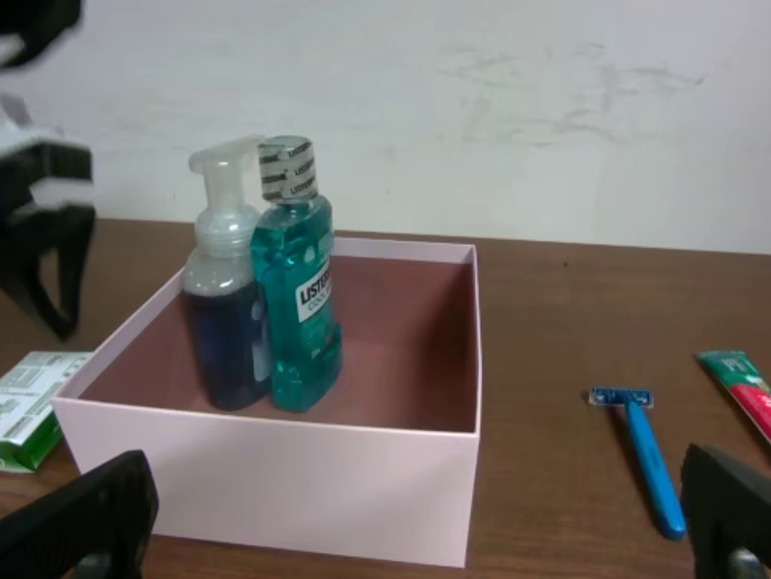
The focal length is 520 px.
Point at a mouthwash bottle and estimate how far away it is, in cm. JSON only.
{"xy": [293, 235], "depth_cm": 30.0}
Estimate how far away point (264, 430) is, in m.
0.221
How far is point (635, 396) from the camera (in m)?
0.361
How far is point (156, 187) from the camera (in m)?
0.642
